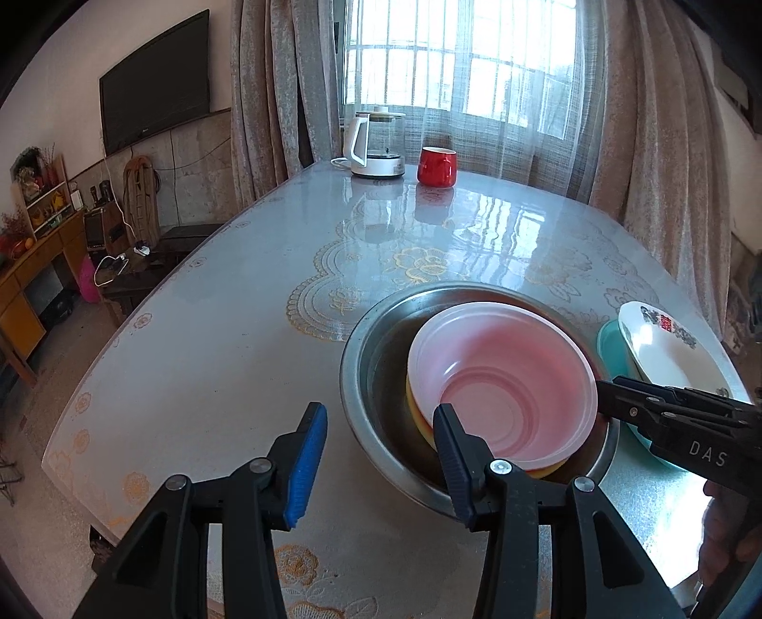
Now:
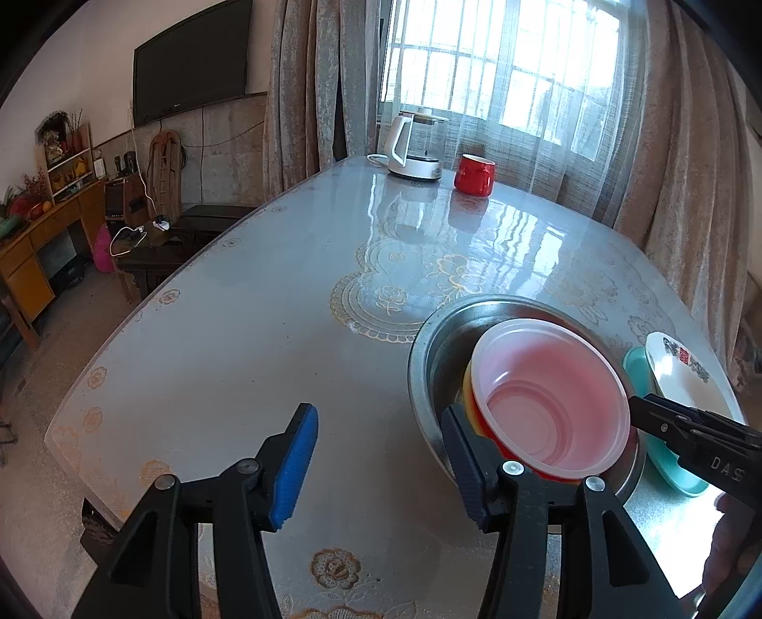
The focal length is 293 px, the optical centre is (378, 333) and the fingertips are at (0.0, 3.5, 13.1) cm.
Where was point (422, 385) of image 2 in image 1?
[354, 381]
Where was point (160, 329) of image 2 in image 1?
[135, 353]
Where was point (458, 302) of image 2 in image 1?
[401, 293]
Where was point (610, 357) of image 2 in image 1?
[576, 334]
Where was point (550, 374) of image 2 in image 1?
[511, 357]
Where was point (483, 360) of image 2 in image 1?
[427, 349]
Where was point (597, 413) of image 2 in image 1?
[564, 394]
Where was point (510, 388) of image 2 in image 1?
[468, 375]
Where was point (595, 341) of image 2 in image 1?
[558, 319]
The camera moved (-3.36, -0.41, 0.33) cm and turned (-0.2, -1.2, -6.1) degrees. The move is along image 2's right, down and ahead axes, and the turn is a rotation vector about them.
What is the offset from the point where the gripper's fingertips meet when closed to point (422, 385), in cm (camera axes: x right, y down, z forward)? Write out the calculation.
Same point in image 1: (354, 381)
Lens distortion: small
Corrected for the turn = (354, 381) rotated by (0.2, 1.2, 6.1) degrees = (355, 377)
Disparity in x = 355 - 422 = -67 px
Pixels from centre = 355 - 378 = -23 px
Depth = (focal length × move right - pixels from centre × move ahead) / disparity = (293 × (-3.36) - (-23) × 0.33) / (-67) = (-984.48 - (-7.59)) / (-67) = -976.89 / (-67) = 14.6 cm
Right of the camera = (x - centre x) × depth / focal length = (422 - 378) × 14.6 / 293 = 2.2 cm
Down from the camera = (y - centre y) × depth / focal length = (385 - 333) × 14.6 / 293 = 2.6 cm
From the fingertips = (right, down, depth) - fingertips = (2.2, 2.6, 14.6) - (0.0, 3.5, 13.1) = (2.2, -0.9, 1.5) cm
Would closing now pinch that exact spot? no
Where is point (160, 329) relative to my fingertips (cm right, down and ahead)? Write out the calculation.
Same point in image 1: (135, 353)
Lens distortion: too large to triangulate
Depth by eye ≈ 22.0 cm
Right of the camera ≈ -20.5 cm
Down from the camera ≈ -0.3 cm
From the fingertips = (right, down, depth) - fingertips = (-20.5, -0.3, 22.0) - (0.0, 3.5, 13.1) = (-20.5, -3.8, 8.9) cm
Would closing now pinch that exact spot? no
